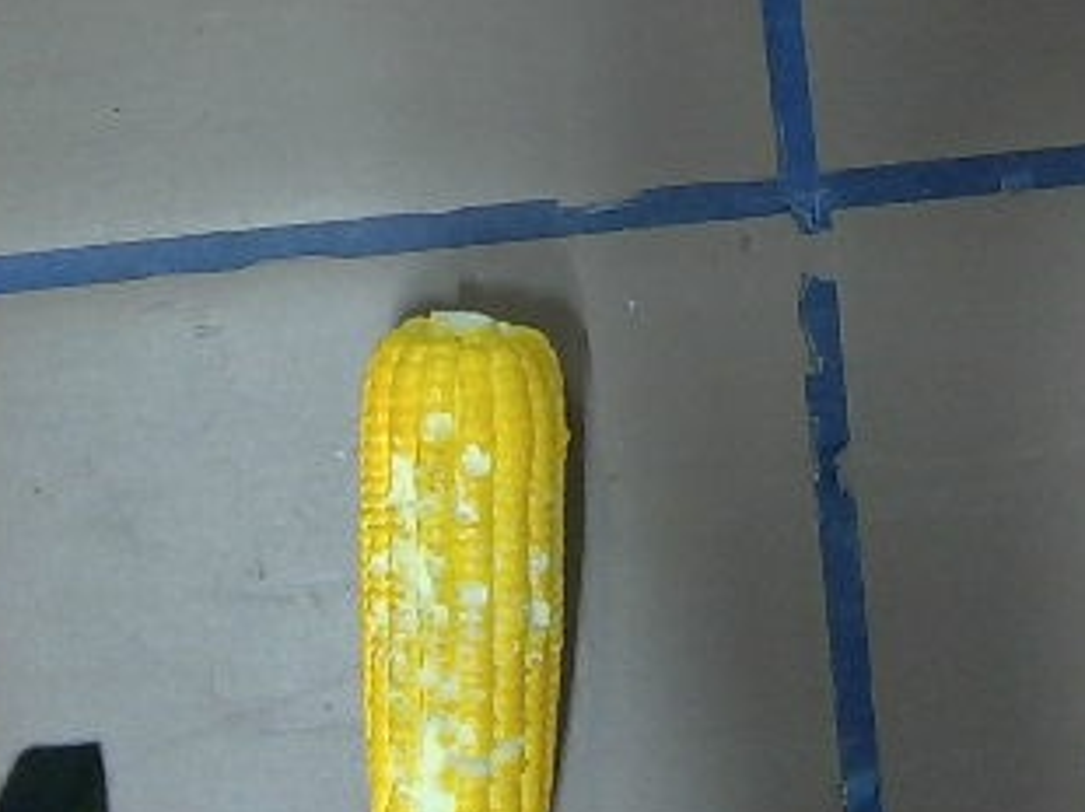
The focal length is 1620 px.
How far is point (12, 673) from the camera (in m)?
0.437
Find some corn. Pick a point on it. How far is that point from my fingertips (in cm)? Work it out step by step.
Where the fingertips would meet: at (590, 776), depth ≈ 16.0 cm
Corn: at (467, 435), depth ≈ 37.4 cm
Forward = object depth − fingertip depth = 37.4 − 16.0 = 21.4 cm
Right of the fingertips ≈ -1.3 cm
Down from the fingertips ≈ -0.1 cm
Total distance = √(forward² + right² + down²) = √(21.4² + (-1.3)² + (-0.1)²) = 21.4 cm
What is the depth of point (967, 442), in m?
0.416
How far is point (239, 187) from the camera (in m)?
0.423
